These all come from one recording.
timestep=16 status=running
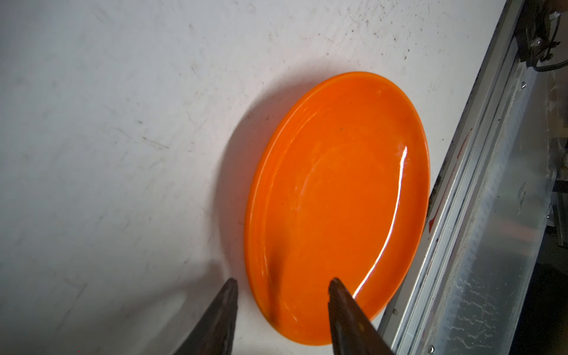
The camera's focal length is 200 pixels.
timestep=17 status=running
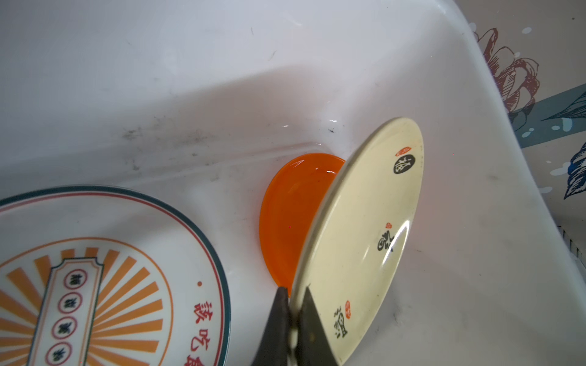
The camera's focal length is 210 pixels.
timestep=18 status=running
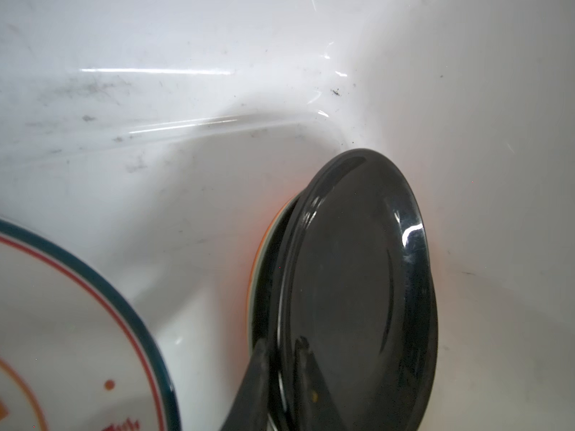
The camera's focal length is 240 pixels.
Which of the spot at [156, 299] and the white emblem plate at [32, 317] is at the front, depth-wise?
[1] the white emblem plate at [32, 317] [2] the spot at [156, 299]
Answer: [1] the white emblem plate at [32, 317]
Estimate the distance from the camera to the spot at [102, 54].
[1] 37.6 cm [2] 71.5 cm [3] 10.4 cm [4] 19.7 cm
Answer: [3] 10.4 cm
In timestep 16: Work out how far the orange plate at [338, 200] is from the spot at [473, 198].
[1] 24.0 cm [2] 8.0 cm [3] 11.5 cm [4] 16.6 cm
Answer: [1] 24.0 cm
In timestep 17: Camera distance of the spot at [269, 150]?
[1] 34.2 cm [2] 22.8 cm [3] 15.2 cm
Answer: [2] 22.8 cm
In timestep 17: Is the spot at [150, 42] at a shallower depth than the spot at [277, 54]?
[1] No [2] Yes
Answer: [2] Yes
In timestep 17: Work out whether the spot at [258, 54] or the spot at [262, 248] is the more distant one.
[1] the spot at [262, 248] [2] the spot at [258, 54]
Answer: [1] the spot at [262, 248]
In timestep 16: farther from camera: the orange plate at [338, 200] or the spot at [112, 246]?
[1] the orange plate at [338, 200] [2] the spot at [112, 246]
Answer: [1] the orange plate at [338, 200]
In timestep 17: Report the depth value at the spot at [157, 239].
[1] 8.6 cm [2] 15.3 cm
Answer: [2] 15.3 cm
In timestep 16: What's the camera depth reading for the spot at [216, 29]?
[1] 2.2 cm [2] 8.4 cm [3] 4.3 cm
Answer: [2] 8.4 cm
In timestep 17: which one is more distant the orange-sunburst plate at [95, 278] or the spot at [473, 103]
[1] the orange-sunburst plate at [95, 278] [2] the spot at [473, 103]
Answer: [2] the spot at [473, 103]
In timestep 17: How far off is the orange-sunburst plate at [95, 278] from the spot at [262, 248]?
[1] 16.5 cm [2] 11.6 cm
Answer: [2] 11.6 cm
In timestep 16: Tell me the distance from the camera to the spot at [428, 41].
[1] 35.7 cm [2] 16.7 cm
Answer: [2] 16.7 cm
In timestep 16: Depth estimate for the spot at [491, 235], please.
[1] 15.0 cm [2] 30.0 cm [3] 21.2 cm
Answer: [2] 30.0 cm
